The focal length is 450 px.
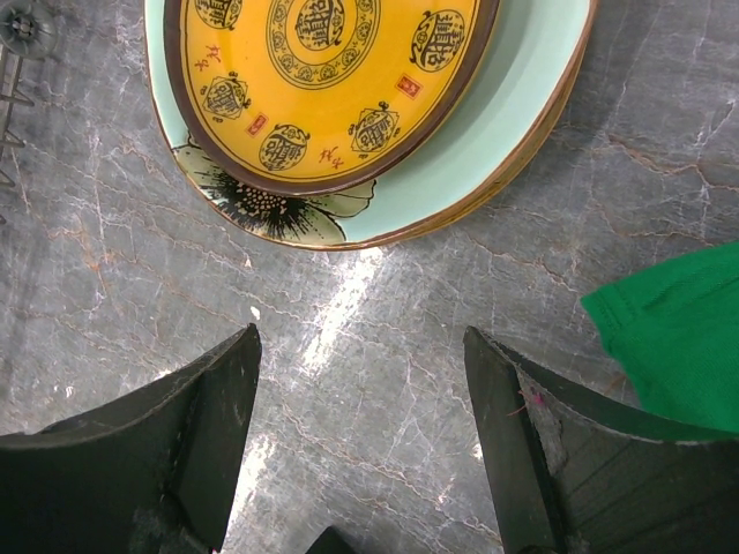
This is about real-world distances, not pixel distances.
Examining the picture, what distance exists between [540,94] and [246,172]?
12.1cm

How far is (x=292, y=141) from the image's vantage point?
197mm

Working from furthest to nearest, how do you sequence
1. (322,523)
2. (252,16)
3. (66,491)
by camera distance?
(322,523), (252,16), (66,491)

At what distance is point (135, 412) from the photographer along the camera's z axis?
8.2 cm

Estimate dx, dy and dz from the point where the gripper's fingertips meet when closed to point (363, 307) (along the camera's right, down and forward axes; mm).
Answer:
(0, -6, 72)

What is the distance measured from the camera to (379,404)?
0.221 m

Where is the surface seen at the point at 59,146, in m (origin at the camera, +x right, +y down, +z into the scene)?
(-0.210, -0.090, 0.304)

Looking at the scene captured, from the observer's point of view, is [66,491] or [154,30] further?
[154,30]

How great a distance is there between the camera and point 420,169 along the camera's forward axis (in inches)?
6.82

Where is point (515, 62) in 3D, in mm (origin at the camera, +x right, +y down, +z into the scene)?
(50, -73, 152)

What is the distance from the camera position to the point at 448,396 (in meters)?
0.206

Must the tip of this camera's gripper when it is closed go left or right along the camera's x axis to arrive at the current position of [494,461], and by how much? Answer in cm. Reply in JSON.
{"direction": "right", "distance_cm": 3.5}

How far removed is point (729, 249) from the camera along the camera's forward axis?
0.457ft

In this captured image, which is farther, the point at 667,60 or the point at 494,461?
the point at 667,60

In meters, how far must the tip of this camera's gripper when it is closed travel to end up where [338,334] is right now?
0.080

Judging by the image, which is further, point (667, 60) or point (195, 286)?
point (195, 286)

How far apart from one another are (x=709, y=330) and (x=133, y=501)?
144 mm

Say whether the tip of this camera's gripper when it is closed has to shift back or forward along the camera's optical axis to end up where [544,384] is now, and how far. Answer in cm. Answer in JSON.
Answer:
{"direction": "back", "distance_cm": 5.4}

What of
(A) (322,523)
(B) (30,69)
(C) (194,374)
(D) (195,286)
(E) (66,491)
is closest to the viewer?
(E) (66,491)

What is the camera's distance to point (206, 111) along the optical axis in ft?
0.678

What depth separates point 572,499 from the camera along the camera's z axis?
2.88 inches

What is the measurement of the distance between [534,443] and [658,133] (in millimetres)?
136

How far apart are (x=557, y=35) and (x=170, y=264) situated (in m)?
0.231

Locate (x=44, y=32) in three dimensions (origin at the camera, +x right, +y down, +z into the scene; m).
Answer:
(-0.191, -0.145, 0.264)

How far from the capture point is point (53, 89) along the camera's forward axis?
301mm

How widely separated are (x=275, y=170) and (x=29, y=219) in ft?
0.804

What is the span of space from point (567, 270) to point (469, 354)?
0.067m
